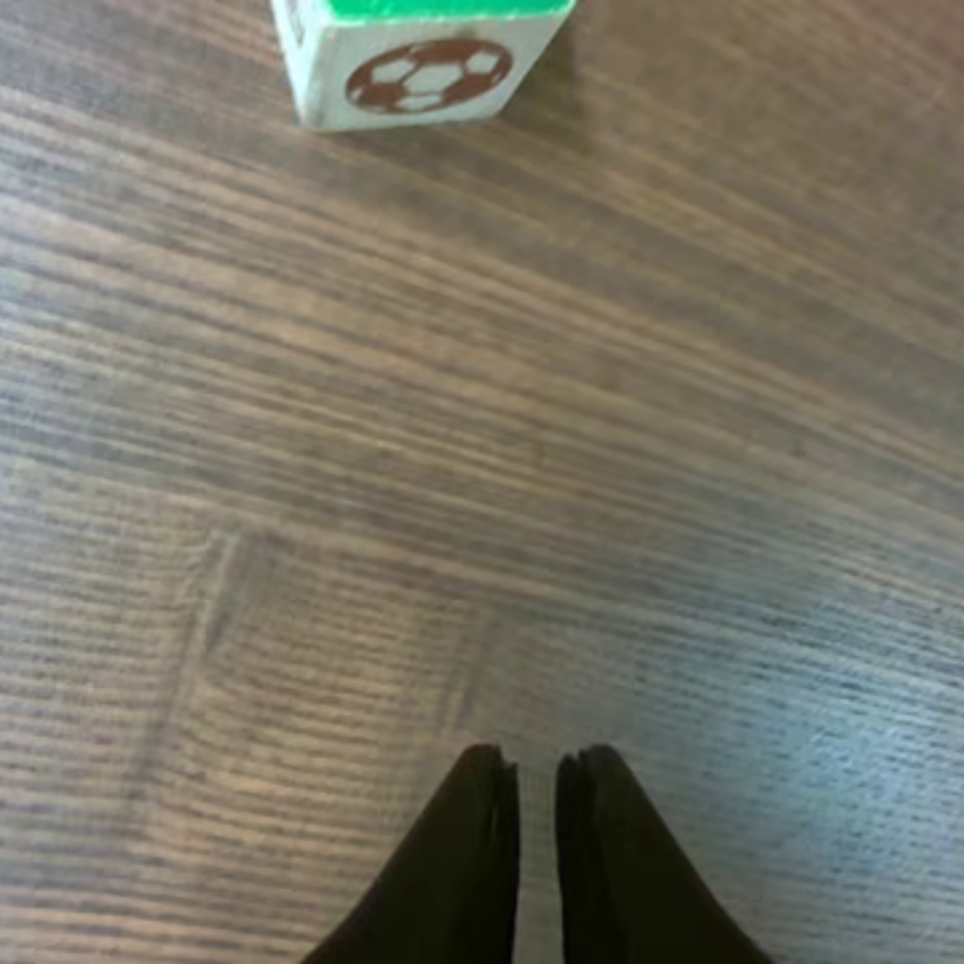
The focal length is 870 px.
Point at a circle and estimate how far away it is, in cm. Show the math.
Position in the image: (432, 76)
Opposite edges: (346, 93), (511, 60)
Size in the image = √((511 − 346)² + (93 − 60)²) = 168 px
Real size ≈ 2.1 cm
Depth = focal length × real size / size in the image = 870 × 2.1 / 168 = 10.9 cm
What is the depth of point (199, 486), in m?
0.114
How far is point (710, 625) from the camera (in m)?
0.140
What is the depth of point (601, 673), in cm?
13.3
